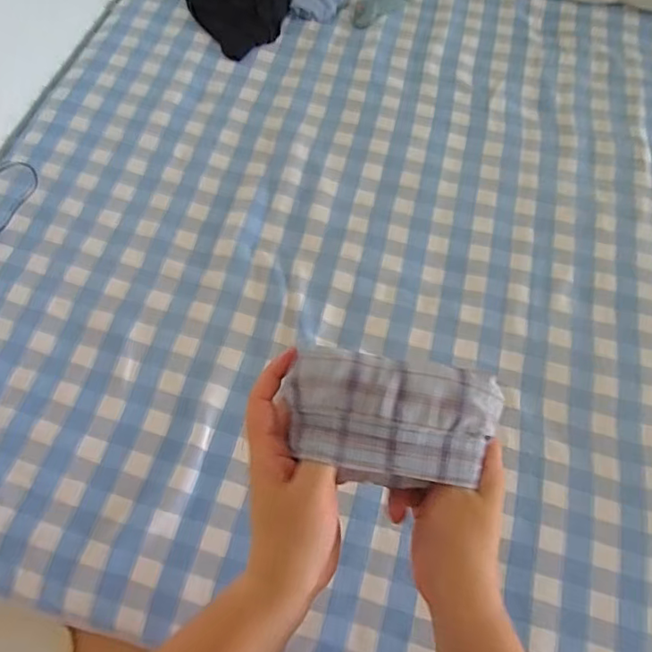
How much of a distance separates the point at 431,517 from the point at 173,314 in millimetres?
701

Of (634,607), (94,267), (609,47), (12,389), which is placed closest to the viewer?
(634,607)

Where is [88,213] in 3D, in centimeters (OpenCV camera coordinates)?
(-45.8, -22.1, 105.2)

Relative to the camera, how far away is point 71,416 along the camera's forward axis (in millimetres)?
891

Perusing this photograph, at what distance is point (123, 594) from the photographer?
2.602 feet

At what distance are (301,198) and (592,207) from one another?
0.59m

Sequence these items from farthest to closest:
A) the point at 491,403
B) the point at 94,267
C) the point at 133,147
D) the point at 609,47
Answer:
the point at 609,47
the point at 133,147
the point at 94,267
the point at 491,403

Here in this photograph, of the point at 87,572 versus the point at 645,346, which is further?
the point at 645,346

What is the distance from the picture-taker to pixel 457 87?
1.25m

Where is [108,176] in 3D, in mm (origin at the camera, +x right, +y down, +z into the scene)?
(-437, -303, 1090)

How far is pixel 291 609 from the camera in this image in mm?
338

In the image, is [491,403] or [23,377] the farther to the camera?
[23,377]

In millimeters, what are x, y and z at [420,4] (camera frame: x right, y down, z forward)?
(241, -824, 1358)

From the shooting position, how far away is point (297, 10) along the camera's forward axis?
1.31 metres

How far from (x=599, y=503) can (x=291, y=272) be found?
2.073ft

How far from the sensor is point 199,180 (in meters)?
1.10

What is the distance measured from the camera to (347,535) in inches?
32.33

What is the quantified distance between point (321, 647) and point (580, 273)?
0.77 metres

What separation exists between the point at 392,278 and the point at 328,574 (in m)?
0.71

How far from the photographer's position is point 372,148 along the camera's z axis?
1149mm

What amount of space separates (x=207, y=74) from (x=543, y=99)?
2.549 ft

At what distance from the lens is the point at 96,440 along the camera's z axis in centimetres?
87.5

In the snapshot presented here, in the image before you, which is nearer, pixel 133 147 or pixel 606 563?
pixel 606 563
